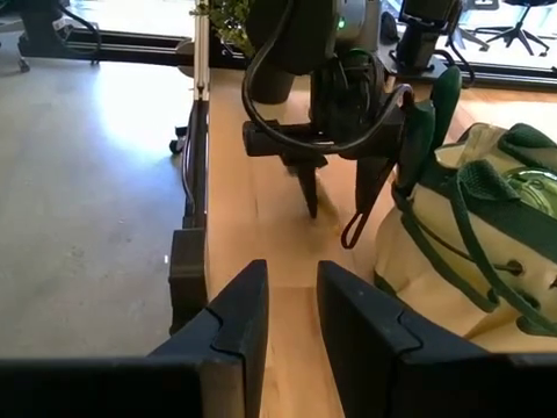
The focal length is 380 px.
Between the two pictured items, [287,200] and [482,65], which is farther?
[482,65]

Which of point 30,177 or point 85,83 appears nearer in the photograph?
point 30,177

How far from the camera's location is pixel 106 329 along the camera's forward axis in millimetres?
1087

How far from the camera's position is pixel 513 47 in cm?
338.3

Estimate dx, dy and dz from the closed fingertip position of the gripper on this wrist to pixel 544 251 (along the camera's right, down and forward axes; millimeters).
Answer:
(136, 4, 97)

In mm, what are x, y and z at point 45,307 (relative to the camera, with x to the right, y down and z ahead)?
(-711, 300, 1111)

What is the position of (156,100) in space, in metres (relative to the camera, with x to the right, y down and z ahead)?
(-0.673, -0.595, 2.038)

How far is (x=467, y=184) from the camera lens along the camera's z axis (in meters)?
0.224

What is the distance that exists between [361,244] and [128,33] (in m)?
0.512

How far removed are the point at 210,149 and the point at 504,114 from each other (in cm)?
49.4

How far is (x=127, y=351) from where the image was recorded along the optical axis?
105.0 centimetres

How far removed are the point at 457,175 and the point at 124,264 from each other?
4.046 feet

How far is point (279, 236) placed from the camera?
0.364 meters

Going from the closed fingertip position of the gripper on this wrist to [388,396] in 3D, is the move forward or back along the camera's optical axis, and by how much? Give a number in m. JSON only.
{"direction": "back", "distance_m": 0.047}

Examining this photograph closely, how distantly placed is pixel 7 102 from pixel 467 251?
226.8 cm

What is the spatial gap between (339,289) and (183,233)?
0.686 feet

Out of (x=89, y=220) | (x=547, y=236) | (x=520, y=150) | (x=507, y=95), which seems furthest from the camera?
(x=89, y=220)

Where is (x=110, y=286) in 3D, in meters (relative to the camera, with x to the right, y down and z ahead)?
(-0.544, 0.251, 1.194)

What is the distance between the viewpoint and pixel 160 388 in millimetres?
35

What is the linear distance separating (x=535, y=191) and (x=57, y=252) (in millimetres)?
1382

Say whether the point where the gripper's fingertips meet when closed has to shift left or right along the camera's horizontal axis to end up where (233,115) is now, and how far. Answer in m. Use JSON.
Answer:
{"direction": "left", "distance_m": 0.067}

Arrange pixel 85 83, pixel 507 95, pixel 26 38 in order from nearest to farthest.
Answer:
pixel 26 38
pixel 507 95
pixel 85 83

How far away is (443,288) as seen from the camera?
25.0 centimetres

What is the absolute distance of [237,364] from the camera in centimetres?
5.4

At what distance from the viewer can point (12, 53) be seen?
2.197 m

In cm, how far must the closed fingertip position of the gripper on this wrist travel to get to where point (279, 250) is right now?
24.4
